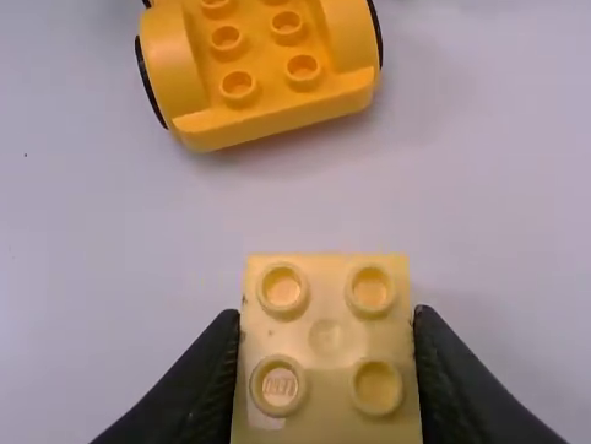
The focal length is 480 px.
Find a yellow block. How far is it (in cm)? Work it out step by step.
Location: (327, 373)
Edge pixels: (239, 351), (412, 351)
Size in pixels = 412 - 239 = 173 px
Physical size ≈ 3.1 cm
Depth = focal length · physical size / size in pixels = 480 · 3.1 / 173 = 8.6 cm
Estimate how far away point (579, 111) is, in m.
0.135
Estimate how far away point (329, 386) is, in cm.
8.3
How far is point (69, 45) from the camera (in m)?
0.158
